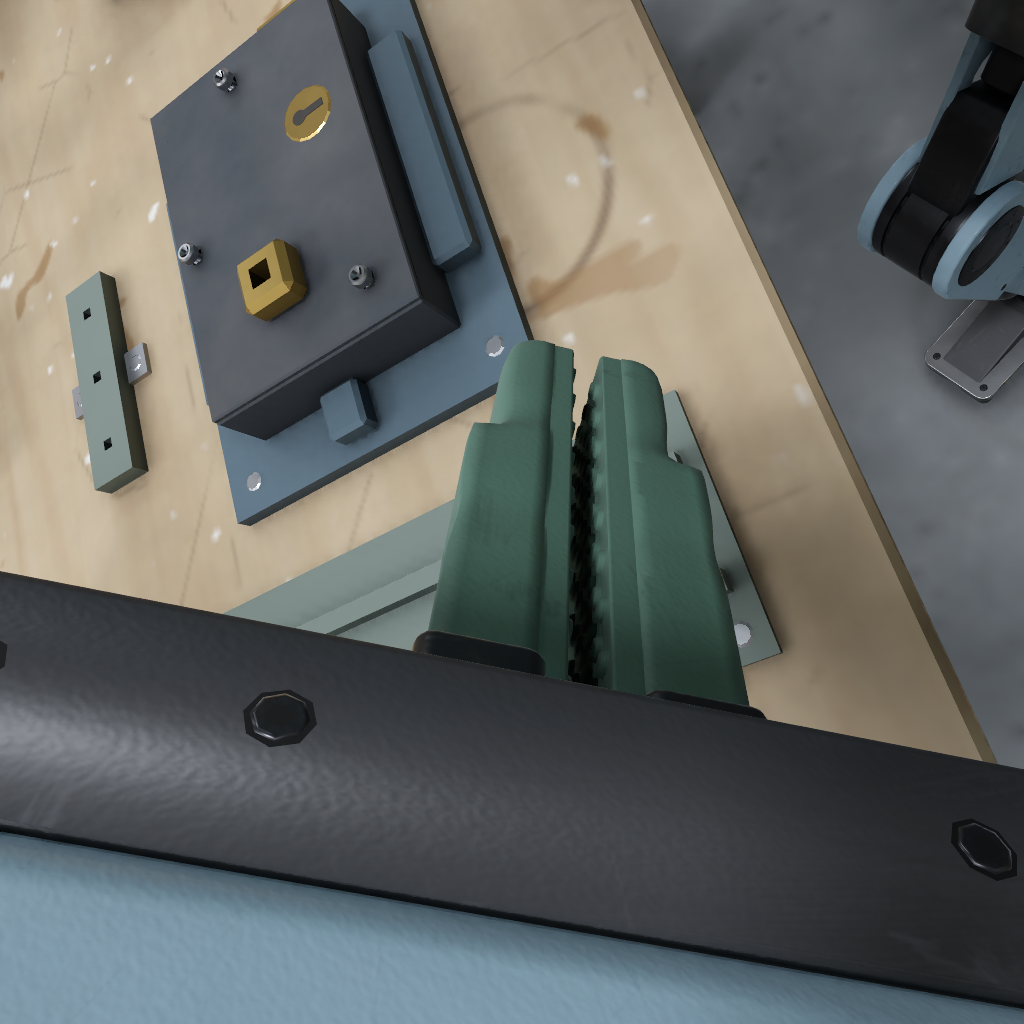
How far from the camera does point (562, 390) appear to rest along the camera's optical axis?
5.22 inches

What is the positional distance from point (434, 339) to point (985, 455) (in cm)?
90.6

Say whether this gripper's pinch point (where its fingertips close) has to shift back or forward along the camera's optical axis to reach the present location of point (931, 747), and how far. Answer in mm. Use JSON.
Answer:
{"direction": "forward", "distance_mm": 117}

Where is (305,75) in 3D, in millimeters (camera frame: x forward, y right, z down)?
(385, -90, -189)

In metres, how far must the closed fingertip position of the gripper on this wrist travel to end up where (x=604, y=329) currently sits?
0.200

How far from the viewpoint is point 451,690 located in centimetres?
6.5

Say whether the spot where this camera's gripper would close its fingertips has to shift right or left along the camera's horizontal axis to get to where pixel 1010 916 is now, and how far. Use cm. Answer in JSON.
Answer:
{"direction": "right", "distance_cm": 2.3}

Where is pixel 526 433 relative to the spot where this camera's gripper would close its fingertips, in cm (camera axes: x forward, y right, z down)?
(-3.2, -0.8, 0.8)

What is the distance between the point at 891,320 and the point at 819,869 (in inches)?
46.97

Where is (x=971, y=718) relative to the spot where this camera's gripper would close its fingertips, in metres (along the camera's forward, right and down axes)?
(0.115, 0.128, 0.081)

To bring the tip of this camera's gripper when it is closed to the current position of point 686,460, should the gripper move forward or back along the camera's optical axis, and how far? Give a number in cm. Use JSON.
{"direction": "forward", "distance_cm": 16.3}

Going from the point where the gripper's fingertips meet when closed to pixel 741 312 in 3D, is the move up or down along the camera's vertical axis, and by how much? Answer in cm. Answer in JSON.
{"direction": "up", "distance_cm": 5.3}

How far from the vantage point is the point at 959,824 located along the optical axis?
0.065 meters

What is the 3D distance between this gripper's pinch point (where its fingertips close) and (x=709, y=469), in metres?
0.174

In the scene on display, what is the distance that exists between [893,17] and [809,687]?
1228 millimetres

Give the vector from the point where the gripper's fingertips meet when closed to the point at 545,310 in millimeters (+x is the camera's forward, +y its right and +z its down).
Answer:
(206, 3, -62)

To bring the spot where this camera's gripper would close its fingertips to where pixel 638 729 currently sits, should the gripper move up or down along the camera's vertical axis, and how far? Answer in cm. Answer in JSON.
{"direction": "down", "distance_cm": 3.5}

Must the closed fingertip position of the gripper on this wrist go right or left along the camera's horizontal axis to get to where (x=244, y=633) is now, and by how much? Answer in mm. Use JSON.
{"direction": "left", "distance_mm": 30}

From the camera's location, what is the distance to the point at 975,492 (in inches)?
41.32

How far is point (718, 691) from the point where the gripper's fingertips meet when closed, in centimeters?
7.4
